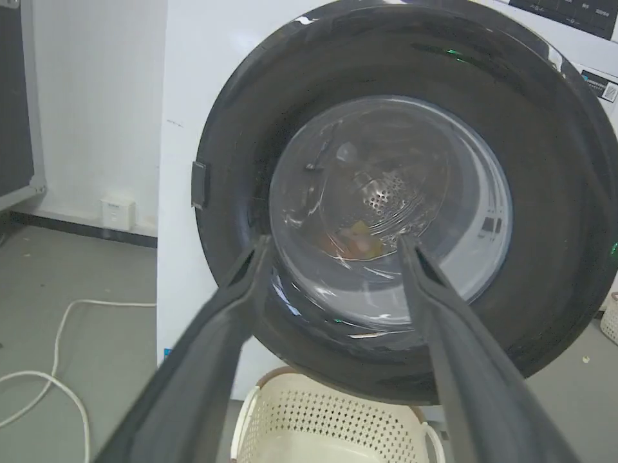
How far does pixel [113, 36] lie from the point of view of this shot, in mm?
881mm
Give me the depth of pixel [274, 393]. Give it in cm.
58.0cm
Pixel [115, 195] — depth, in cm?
108.2cm
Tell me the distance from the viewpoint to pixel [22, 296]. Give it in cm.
85.0cm
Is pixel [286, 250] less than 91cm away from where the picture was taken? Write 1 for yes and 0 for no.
1
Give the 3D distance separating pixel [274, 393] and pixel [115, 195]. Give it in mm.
867mm
